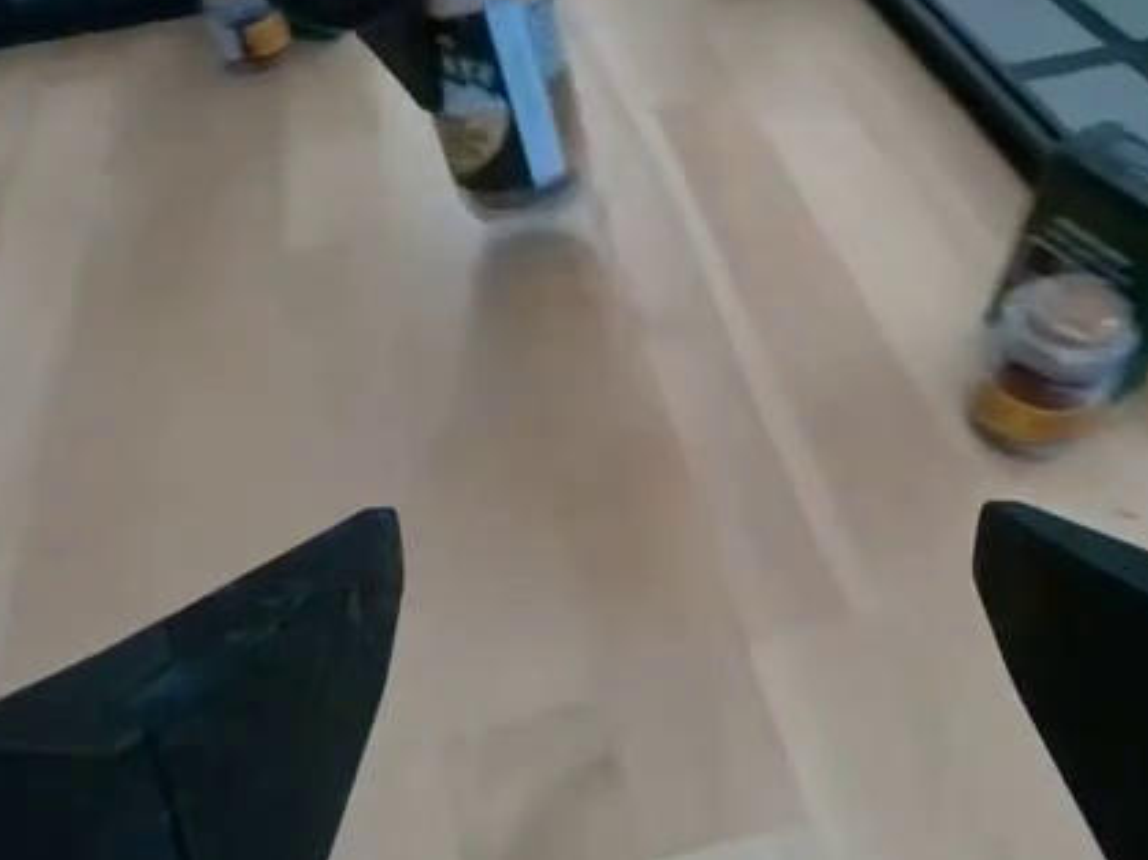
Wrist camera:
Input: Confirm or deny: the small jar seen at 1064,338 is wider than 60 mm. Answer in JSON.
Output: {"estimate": false}
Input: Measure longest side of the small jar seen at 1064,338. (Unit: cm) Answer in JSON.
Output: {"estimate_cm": 6.3}
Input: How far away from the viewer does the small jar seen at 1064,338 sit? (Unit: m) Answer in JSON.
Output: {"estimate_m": 0.274}
